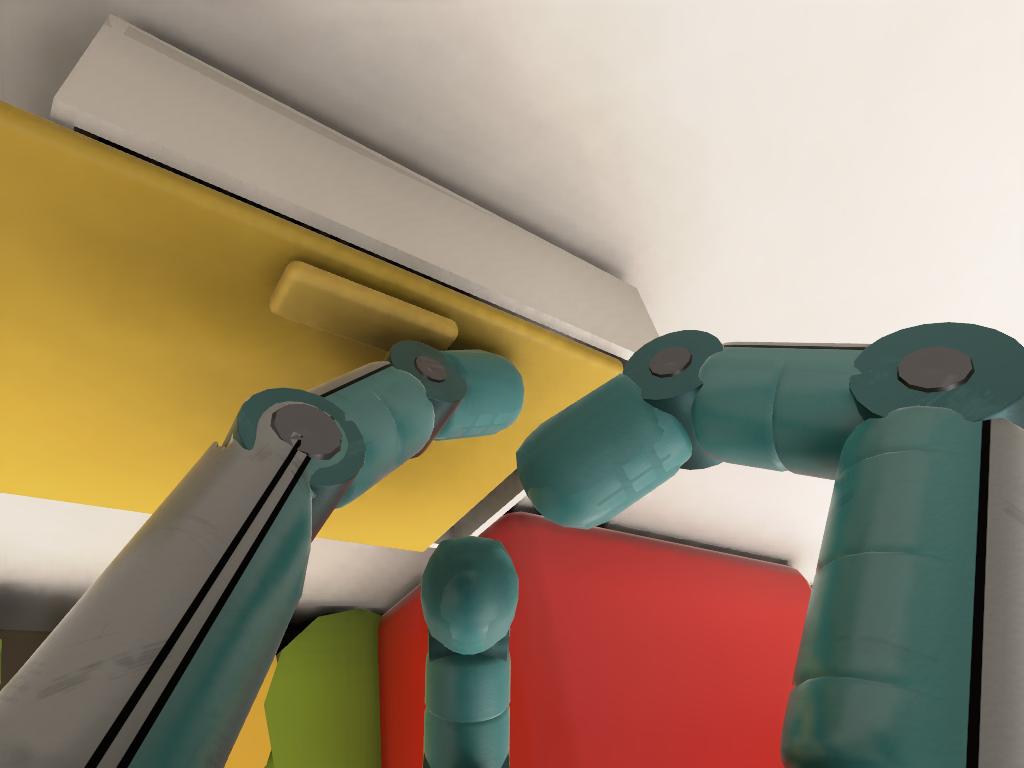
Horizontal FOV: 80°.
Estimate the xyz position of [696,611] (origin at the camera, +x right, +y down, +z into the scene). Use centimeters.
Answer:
(9.5, 11.7, 31.3)

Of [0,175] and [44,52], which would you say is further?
[44,52]

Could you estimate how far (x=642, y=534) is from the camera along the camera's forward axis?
342mm

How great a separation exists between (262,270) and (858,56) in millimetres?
149

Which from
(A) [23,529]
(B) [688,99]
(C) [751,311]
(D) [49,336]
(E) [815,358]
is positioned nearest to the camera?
(E) [815,358]

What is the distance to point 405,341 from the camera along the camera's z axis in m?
0.118

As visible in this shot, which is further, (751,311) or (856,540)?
(751,311)

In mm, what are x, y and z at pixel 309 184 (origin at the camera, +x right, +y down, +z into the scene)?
(-38, -38, 115)

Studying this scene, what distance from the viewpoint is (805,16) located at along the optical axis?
0.459 ft

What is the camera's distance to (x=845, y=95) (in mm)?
157

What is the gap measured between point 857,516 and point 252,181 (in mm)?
104

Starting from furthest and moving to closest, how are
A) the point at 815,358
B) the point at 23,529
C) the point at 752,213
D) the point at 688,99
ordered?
the point at 23,529 > the point at 752,213 > the point at 688,99 > the point at 815,358

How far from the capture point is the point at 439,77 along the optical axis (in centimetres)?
13.6

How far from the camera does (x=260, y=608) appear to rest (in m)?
0.064

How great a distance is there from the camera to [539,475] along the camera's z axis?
9.5 centimetres

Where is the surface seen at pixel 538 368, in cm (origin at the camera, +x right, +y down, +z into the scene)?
(0.6, -0.4, 14.7)

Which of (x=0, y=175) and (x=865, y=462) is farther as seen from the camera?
(x=0, y=175)

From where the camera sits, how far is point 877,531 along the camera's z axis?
6.1cm

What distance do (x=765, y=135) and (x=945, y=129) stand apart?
5.5 centimetres

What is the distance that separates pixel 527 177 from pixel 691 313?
8.3cm

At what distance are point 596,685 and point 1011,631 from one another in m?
0.218

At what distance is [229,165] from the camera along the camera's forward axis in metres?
0.104

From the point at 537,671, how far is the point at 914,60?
0.758ft
